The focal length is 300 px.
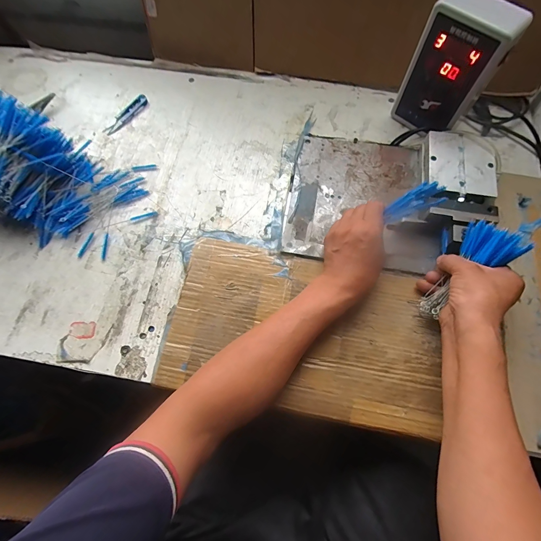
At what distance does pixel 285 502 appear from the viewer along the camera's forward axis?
0.425 metres

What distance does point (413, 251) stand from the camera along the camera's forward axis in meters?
0.444

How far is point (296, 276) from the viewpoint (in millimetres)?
444

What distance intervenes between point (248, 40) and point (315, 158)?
28.1 centimetres

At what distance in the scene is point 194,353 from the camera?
16.21 inches

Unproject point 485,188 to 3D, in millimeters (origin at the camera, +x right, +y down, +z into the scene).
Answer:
(314, -119, 435)

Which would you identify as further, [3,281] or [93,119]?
[93,119]

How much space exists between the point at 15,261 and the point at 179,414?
380 mm

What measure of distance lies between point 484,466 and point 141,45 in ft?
3.671

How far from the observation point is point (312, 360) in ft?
1.320

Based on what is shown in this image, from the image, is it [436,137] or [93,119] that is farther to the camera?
[93,119]

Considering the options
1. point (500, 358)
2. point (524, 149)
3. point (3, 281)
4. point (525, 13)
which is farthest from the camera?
point (524, 149)

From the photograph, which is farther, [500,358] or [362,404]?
[362,404]

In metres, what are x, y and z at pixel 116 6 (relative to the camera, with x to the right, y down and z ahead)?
(-0.376, -0.645, 0.730)

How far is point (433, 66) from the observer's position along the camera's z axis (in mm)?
440

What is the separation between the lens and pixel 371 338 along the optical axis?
409mm

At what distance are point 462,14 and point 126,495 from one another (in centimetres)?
63.2

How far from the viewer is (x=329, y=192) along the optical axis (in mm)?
486

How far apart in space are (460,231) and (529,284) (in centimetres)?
13.6

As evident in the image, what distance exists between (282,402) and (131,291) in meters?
0.269

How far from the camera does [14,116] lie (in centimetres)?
44.1

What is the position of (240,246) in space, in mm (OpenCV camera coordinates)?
(-47, -38, 463)

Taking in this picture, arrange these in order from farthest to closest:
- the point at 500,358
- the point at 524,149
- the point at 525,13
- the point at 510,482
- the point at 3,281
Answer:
1. the point at 524,149
2. the point at 3,281
3. the point at 525,13
4. the point at 500,358
5. the point at 510,482
